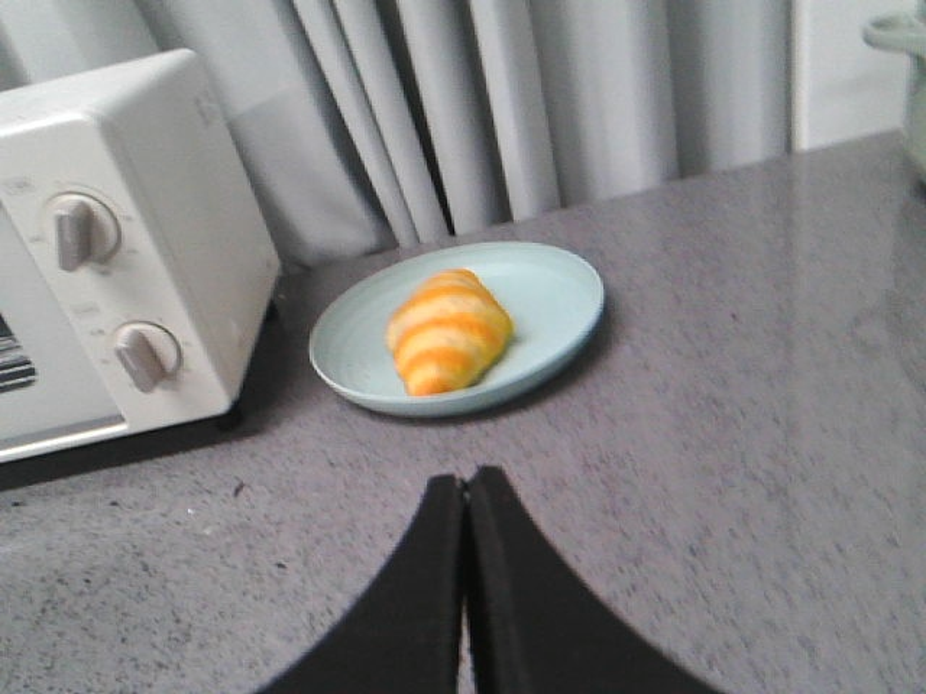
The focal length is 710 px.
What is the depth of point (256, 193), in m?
0.65
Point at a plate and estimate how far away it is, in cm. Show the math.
Pixel: (551, 292)
Endpoints: (315, 366), (604, 294)
Size in the image = √((604 - 315)² + (366 - 294)²) = 298 px
Actual size ≈ 19.4 cm
Depth = focal length × actual size / size in the image = 710 × 19.4 / 298 = 46.2 cm
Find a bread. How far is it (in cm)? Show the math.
Pixel: (449, 333)
Endpoints: (399, 374), (492, 296)
Size in the image = √((492 - 399)² + (374 - 296)²) = 121 px
Actual size ≈ 7.9 cm
Depth = focal length × actual size / size in the image = 710 × 7.9 / 121 = 46.4 cm
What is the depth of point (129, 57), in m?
0.58
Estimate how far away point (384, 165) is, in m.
0.64
